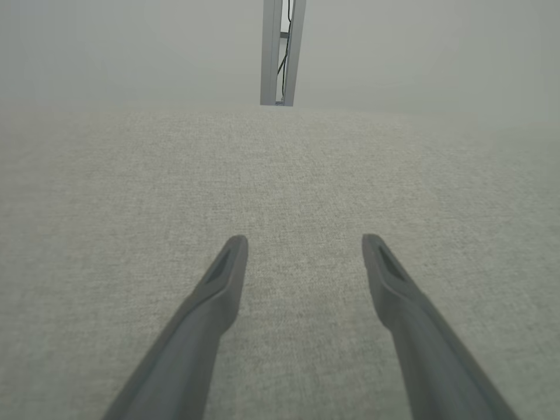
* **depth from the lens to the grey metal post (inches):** 19.6
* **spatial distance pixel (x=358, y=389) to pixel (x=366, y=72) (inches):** 22.4
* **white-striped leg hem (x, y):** white-striped leg hem not visible
